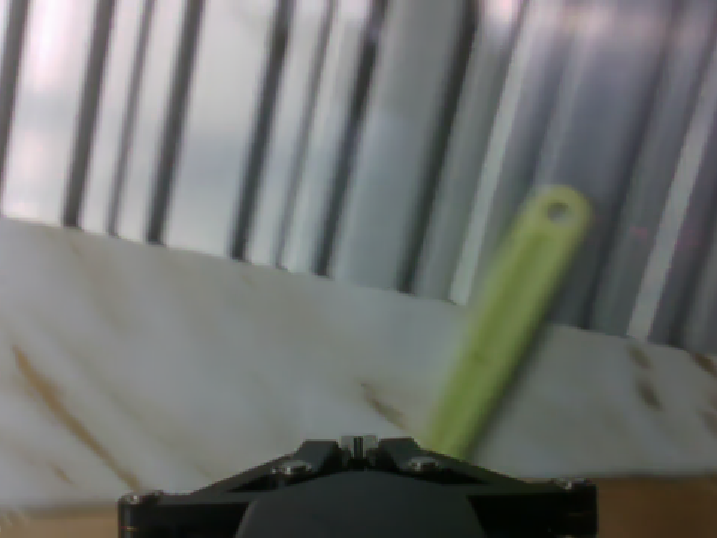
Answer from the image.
What depth does the camera see pixel column 214, row 108 at? In millimeters, please. Just the number.
Answer:
302
depth from camera for pixel column 550, row 263
In millimeters, please. Just the number.
Answer:
292
Would you say pixel column 64, row 487 lies more than 420 millimeters from where the camera is? Write 1 for yes and 0 for no.
Answer:
0
what is distance of pixel column 72, row 218 to the camera
In millimeters, please. Just the number.
Answer:
314
More than 200 millimeters between the camera and pixel column 212, row 347? Write 1 for yes and 0 for no.
Answer:
1
What's the camera's distance to pixel column 483, row 230? In millimeters, please. Just the number.
Answer:
297
I need to know: is pixel column 647, row 262 over 200 millimeters from the camera? Write 1 for yes and 0 for no.
Answer:
1
Report the point-to-point distance between pixel column 64, row 487 and pixel column 483, row 230. In millimeters, please. Just the number.
Answer:
233
